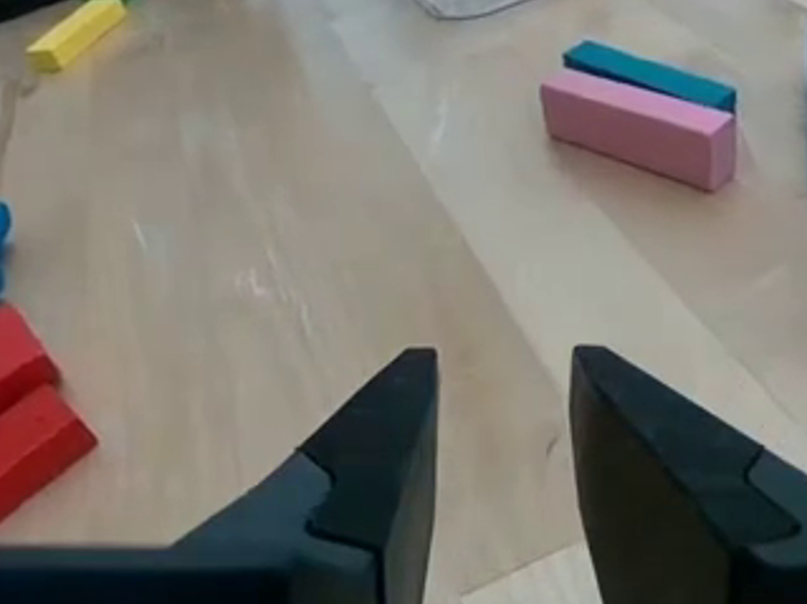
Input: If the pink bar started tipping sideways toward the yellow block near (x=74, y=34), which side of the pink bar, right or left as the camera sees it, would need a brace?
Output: Left.
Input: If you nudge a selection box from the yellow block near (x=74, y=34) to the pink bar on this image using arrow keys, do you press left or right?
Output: Right.
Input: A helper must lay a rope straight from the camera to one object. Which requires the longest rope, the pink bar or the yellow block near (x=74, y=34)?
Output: The yellow block.
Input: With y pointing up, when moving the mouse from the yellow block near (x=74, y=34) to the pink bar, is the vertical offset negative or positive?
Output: Negative.
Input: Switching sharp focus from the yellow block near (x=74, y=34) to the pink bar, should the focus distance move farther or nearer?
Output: Nearer.
